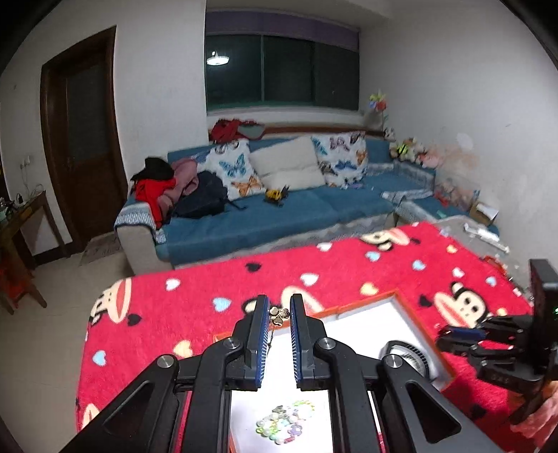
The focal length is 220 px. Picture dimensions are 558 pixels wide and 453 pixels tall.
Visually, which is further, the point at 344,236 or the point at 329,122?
the point at 329,122

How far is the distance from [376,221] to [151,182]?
1.547 m

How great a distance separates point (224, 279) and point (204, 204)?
0.975 metres

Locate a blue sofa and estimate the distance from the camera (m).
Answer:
[280,209], 1.389 m

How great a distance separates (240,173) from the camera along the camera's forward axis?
161.5 centimetres

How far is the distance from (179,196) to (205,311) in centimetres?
112.6

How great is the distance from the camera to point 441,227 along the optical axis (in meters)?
0.576

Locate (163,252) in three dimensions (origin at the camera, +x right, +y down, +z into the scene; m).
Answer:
(-0.629, 0.134, 1.073)

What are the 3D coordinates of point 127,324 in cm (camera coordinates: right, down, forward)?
(-27.4, 16.9, 29.4)

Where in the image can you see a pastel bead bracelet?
(283,421)

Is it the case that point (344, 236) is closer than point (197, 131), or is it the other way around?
point (344, 236)

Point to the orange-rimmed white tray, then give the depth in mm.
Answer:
(366,307), 322 mm

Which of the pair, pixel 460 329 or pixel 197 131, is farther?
pixel 197 131

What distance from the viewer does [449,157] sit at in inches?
63.00

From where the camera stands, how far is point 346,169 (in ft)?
6.125

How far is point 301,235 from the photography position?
1289 mm

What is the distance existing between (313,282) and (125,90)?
1979 millimetres

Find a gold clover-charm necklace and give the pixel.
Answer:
[278,315]

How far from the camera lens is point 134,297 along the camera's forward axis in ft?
1.152

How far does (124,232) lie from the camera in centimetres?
95.3

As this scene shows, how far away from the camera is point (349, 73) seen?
2.400 m
